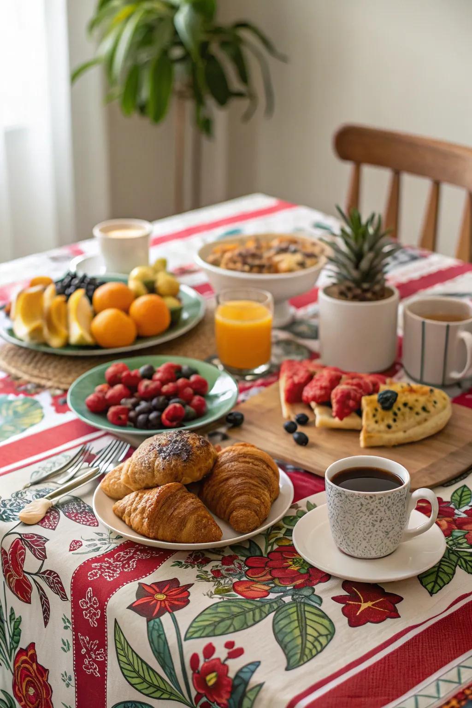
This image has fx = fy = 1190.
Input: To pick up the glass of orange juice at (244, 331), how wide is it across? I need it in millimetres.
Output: 76 millimetres
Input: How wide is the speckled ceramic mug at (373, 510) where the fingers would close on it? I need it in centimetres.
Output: 9.7 centimetres
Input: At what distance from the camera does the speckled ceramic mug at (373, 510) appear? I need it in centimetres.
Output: 113.5 centimetres
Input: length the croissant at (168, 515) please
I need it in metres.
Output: 0.108 metres
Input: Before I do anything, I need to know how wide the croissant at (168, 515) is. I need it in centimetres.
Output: 6.0 centimetres
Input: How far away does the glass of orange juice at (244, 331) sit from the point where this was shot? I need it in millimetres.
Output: 1564 millimetres
